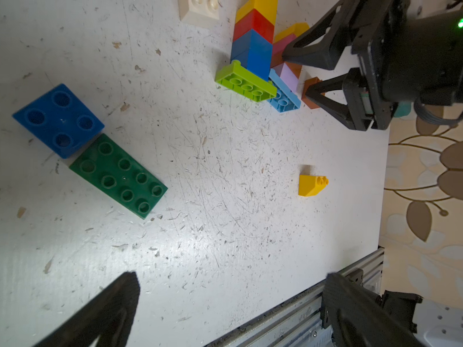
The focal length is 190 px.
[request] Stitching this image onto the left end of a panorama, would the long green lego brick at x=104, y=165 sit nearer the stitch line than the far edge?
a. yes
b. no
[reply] b
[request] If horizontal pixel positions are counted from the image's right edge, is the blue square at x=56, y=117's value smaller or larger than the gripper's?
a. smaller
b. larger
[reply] b
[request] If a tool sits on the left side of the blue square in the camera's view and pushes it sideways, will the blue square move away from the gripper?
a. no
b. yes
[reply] a
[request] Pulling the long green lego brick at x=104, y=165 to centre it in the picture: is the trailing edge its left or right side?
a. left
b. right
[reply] a
